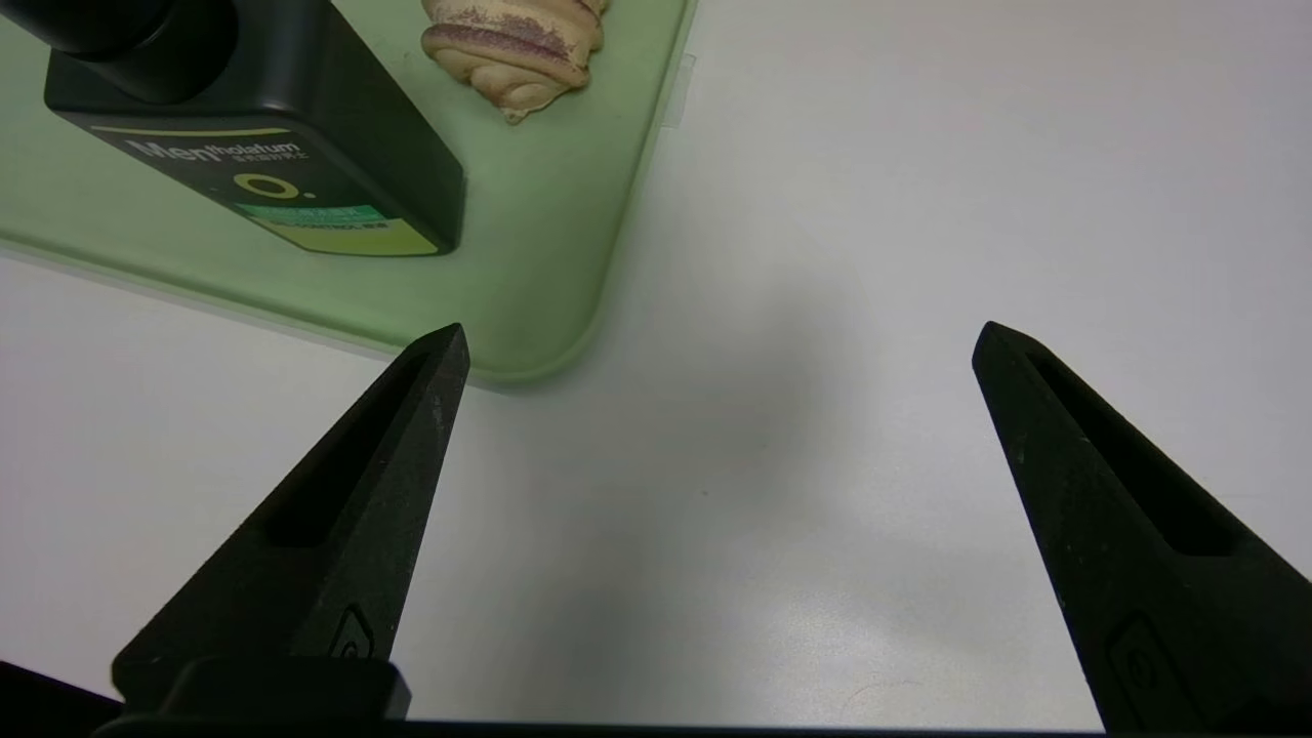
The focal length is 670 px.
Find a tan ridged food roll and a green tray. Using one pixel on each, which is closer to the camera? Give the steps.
Tan ridged food roll: at (513, 47), depth ≈ 21.8 cm
Green tray: at (97, 213), depth ≈ 25.9 cm
Depths: 21.8 < 25.9
Closer to the camera: tan ridged food roll
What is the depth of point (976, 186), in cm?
23.6
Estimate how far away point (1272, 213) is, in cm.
22.6
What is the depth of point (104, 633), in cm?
23.5
